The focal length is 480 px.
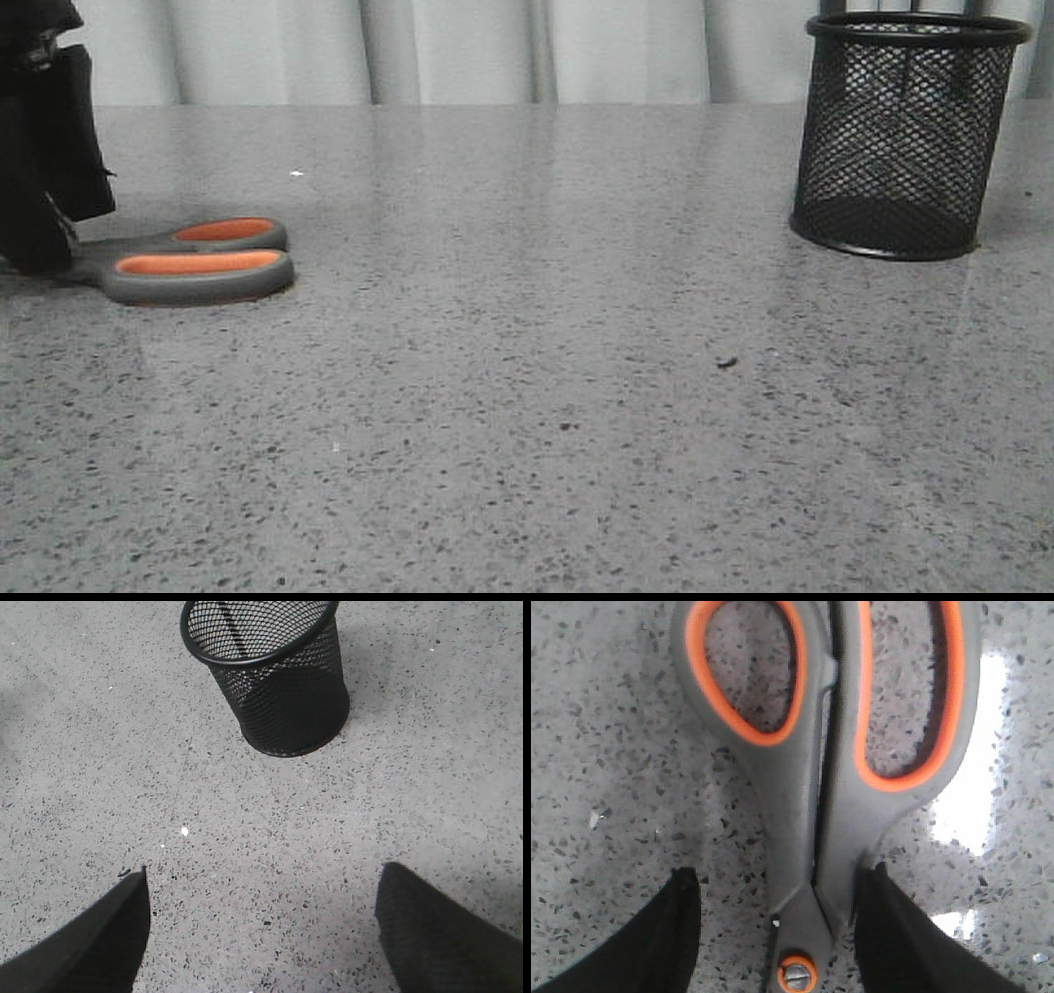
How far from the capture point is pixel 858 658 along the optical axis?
0.389 feet

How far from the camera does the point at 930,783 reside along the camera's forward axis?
0.122 m

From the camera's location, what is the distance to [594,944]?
0.145 metres

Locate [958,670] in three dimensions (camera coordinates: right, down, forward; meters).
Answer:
(0.041, -0.031, 0.118)

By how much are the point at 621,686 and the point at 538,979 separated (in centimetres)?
9.2

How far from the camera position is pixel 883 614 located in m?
0.125

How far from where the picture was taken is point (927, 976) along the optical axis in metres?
0.075

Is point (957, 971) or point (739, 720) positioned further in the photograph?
point (739, 720)

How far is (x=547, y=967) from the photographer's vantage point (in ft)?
0.484

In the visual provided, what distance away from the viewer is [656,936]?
82 mm

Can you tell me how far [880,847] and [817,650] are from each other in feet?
0.184

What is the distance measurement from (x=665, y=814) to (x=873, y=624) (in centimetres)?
7.8

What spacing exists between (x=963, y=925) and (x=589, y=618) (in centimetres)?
13.4

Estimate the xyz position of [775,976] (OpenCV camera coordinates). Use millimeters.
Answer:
(-5, 49, 135)

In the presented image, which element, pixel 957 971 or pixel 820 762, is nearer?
pixel 957 971

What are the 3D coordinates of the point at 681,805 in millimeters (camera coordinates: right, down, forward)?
(-32, 2, 137)

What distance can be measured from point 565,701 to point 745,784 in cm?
5.7

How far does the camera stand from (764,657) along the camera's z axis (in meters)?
0.129

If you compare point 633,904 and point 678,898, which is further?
point 633,904

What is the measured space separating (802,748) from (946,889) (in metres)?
0.055

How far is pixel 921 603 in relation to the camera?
0.404ft
